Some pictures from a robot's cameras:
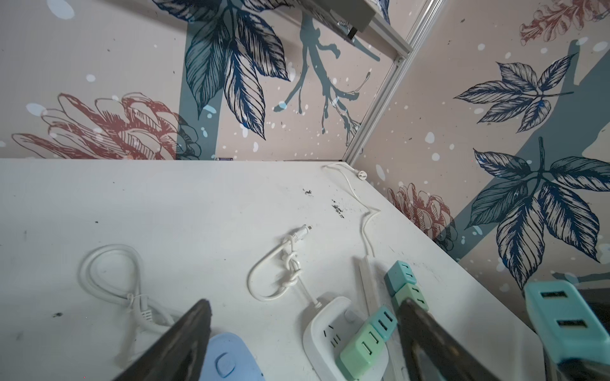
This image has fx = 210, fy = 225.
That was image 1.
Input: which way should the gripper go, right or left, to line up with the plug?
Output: Right
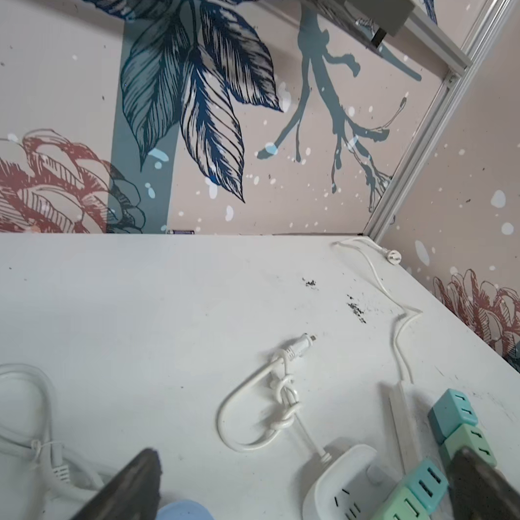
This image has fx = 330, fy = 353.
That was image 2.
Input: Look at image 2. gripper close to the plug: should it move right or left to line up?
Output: Right
